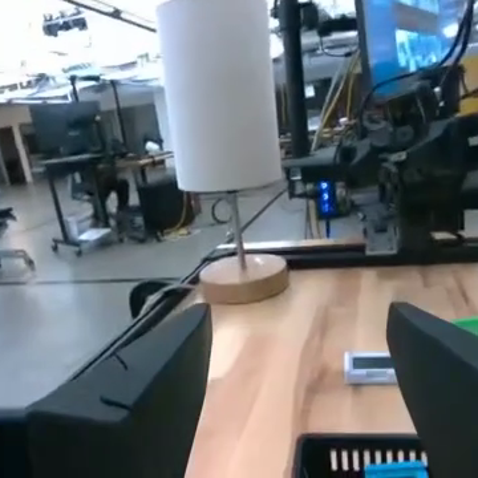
I'm aiming for the black tray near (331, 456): left or right from here?
A) right B) left
A)

Need depth of the black tray from the camera.
A) 7.1in B) 10.6in
B)

in the cam frame, jaws up or down toward the black tray
A) up B) down
B)

